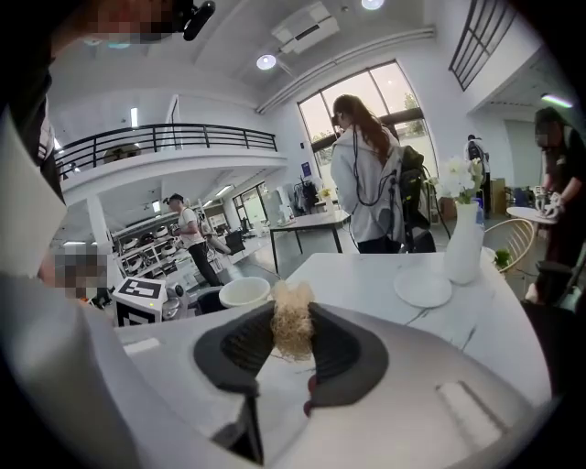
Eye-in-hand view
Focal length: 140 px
distance pixel (255, 261) and pixel (255, 110)
I need it in feet. Use a full sentence. distance from pixel (255, 261) to pixel (255, 110) is roughly 17.3 feet
Depth to pixel (255, 110), please. I need it in feet. Use a full sentence. The z-distance from the camera to pixel (255, 110) is 13.0 feet.
what depth is the fibres at pixel (294, 325) at
I need it in feet. Use a full sentence. The distance between the lens and the fibres at pixel (294, 325) is 0.3 feet.
Tell me which of pixel (311, 143) and pixel (235, 276) is more distant from the lens. Use a full sentence. Out of pixel (311, 143) and pixel (235, 276), the one further from the camera is pixel (311, 143).
Find the distance between pixel (194, 200) and the camera. I need it in feet. Use a full sentence. The z-distance from the camera to pixel (194, 200) is 15.4 feet.
